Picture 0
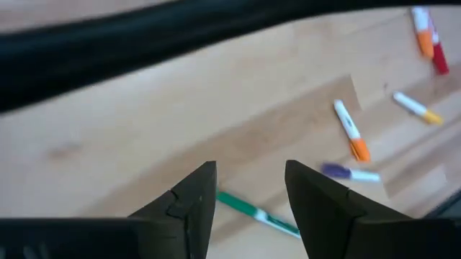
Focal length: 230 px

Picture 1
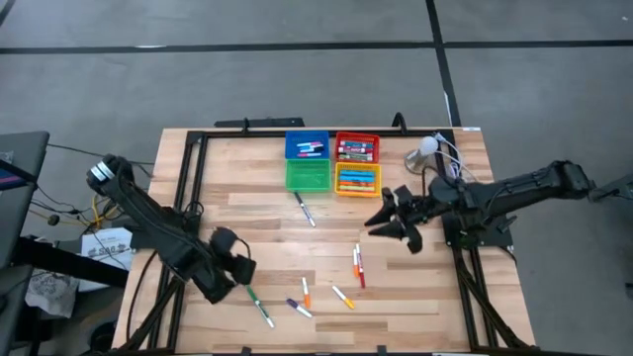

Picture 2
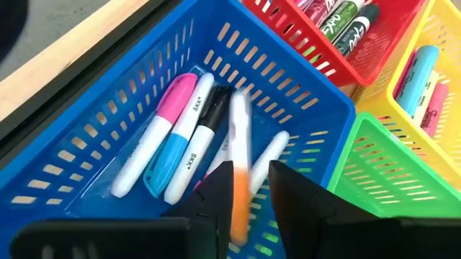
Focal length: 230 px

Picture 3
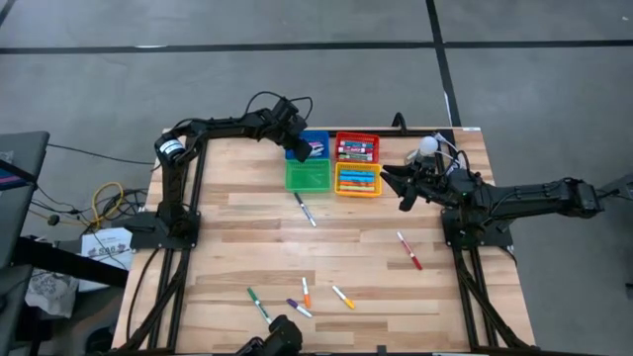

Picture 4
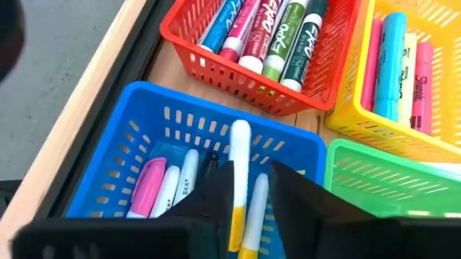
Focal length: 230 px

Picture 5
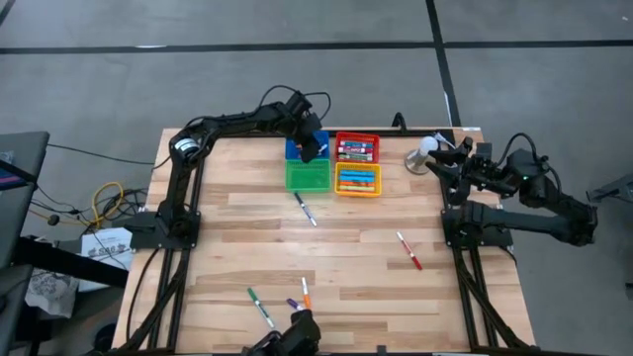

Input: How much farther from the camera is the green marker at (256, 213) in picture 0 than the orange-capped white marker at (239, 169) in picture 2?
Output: 11.0 centimetres
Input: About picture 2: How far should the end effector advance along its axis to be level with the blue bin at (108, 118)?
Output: 1.1 centimetres
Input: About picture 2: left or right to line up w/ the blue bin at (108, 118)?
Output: left
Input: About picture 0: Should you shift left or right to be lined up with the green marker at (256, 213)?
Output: right
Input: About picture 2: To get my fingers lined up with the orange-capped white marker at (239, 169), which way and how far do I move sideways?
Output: left by 0.6 centimetres
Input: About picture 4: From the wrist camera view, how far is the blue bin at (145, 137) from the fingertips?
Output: 7.8 centimetres
